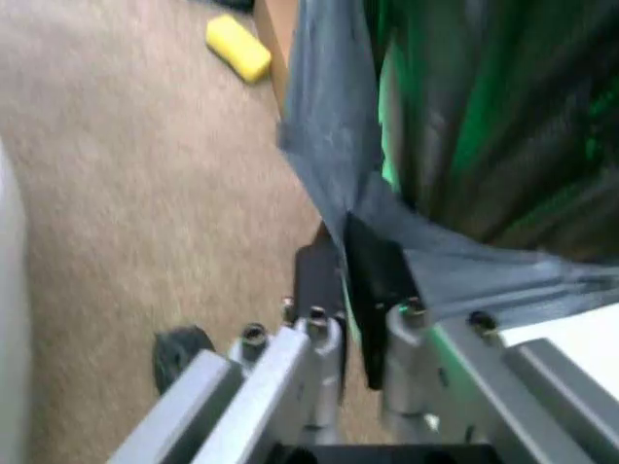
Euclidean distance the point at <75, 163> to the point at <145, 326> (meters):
0.175
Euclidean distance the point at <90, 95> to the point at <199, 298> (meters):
0.261
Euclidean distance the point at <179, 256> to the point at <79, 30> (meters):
0.318
